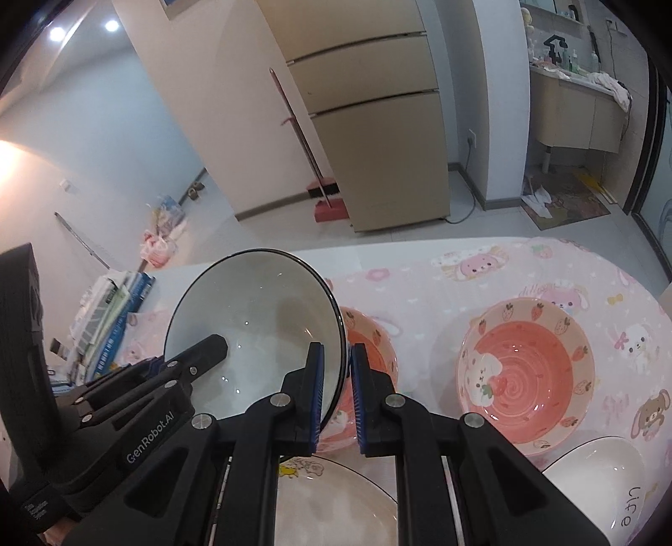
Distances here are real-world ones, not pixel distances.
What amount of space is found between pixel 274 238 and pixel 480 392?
5.142 feet

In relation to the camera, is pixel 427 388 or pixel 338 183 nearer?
pixel 427 388

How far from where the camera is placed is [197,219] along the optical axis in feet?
7.335

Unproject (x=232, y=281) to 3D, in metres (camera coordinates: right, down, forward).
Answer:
(-0.063, -0.001, 0.148)

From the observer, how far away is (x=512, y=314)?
17.4 centimetres

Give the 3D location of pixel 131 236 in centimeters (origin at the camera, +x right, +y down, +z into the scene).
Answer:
(-201.6, -45.9, 192.3)

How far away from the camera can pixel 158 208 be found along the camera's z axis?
2.250m

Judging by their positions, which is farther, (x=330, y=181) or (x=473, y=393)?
(x=330, y=181)

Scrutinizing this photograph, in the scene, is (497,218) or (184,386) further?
(497,218)

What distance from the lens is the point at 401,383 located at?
218mm

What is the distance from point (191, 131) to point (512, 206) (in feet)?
6.652

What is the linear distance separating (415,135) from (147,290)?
41.01 inches

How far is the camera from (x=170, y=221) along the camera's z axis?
226.8 centimetres

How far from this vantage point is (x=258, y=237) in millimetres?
1671

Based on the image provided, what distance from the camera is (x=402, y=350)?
0.237 metres

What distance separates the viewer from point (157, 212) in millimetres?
2228

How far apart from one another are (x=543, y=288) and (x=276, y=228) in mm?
1625
